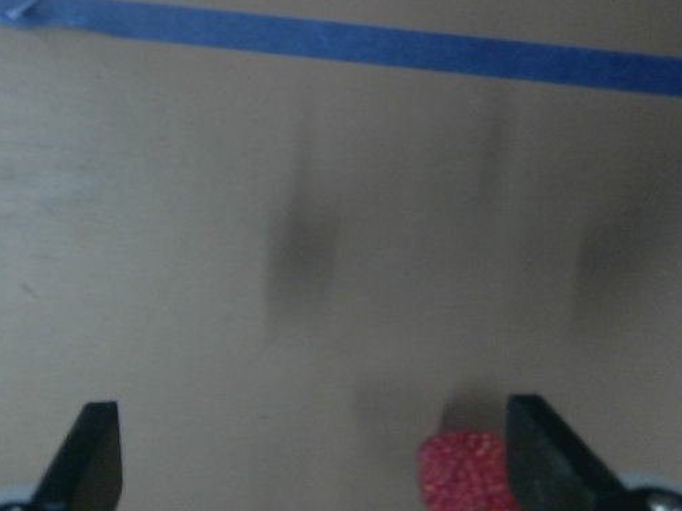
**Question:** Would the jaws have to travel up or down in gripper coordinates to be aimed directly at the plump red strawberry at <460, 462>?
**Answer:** down

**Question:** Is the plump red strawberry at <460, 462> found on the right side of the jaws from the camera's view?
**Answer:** yep

